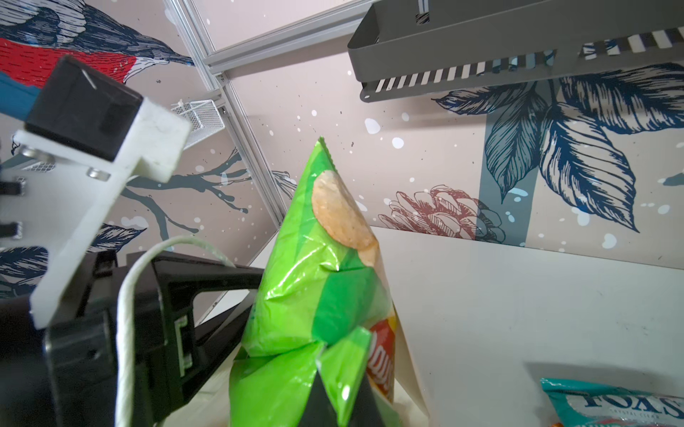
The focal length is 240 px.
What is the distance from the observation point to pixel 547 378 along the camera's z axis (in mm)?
314

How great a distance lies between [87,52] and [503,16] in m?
0.590

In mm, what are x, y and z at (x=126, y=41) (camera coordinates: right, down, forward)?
(-388, -285, 433)

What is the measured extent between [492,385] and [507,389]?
0.054 feet

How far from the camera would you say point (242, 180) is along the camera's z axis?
0.667 metres

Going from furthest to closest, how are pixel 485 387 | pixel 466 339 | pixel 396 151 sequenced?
1. pixel 396 151
2. pixel 466 339
3. pixel 485 387

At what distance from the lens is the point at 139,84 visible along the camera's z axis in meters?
0.455

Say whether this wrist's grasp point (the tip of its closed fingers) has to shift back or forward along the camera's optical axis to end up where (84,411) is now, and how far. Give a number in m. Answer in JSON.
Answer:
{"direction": "back", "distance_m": 0.021}

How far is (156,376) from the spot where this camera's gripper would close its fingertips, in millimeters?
79

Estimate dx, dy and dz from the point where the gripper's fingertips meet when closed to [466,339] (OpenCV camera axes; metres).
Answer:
(0.195, 0.138, 0.278)

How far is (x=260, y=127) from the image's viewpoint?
0.620 m

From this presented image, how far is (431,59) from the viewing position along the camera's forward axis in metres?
0.238

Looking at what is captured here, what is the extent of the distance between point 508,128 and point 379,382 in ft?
1.429

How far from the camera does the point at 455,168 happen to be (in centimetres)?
46.5

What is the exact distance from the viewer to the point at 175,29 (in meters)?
0.495

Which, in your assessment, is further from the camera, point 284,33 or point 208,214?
point 208,214

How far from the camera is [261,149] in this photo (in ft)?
2.182

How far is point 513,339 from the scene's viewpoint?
355 millimetres

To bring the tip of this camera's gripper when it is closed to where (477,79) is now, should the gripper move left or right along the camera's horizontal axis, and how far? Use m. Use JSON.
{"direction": "right", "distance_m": 0.140}

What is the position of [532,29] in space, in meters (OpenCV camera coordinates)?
(0.154, -0.137, 0.193)

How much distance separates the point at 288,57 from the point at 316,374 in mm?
536

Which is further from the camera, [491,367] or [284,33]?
[284,33]

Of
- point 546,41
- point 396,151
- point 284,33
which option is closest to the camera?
point 546,41

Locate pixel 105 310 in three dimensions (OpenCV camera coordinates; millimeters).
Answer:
(-86, 35, 87)

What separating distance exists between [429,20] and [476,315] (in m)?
0.417

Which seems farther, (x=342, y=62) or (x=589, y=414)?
(x=342, y=62)

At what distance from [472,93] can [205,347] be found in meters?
0.454
